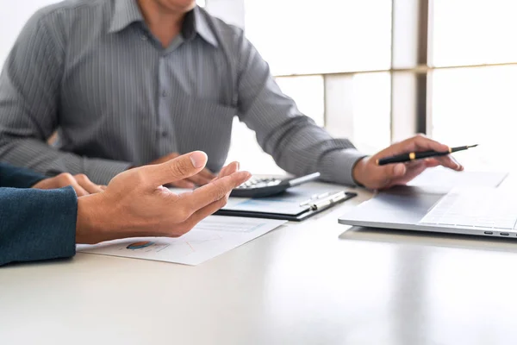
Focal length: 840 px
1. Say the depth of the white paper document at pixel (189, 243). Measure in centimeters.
94.6
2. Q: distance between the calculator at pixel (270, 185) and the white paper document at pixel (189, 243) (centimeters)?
23.0
